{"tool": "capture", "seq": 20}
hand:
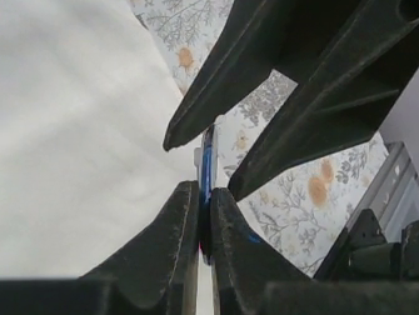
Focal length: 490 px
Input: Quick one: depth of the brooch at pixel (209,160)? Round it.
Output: 0.15 m
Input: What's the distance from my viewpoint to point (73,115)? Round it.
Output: 0.37 m
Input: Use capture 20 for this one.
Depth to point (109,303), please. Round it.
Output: 0.04 m
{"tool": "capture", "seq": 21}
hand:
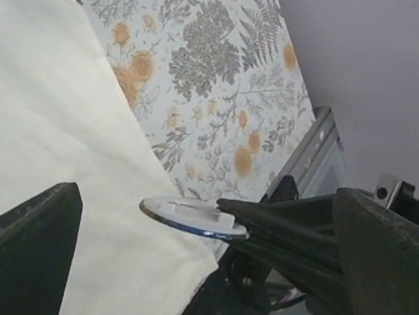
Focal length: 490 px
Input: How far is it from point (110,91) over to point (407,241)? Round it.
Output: 0.38 m
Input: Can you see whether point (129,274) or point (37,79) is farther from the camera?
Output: point (129,274)
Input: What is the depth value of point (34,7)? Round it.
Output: 0.39 m
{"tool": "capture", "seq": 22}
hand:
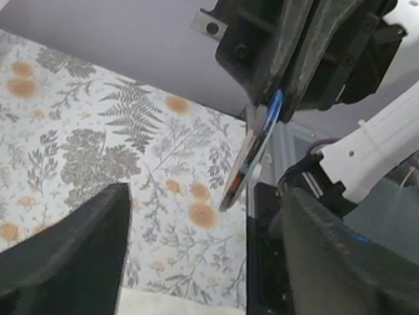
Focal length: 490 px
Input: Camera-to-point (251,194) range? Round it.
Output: 0.72 m
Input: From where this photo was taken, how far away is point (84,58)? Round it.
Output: 0.81 m
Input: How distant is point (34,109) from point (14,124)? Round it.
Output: 0.04 m
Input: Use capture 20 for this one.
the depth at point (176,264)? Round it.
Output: 0.09 m
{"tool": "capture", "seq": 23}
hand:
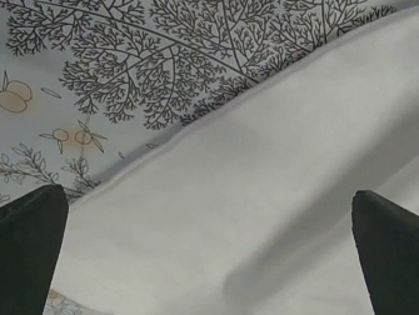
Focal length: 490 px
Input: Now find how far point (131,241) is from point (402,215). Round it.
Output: 0.15 m
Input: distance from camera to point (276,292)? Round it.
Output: 0.25 m
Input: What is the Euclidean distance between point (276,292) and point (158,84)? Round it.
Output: 0.13 m
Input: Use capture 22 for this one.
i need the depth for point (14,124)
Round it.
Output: 0.62 m
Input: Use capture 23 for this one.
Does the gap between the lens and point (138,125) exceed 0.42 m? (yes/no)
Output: no
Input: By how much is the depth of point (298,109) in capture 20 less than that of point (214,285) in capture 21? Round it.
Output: 0.42 m
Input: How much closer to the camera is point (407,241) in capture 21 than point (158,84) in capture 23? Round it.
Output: 0.09 m
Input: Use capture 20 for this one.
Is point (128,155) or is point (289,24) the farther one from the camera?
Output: point (128,155)
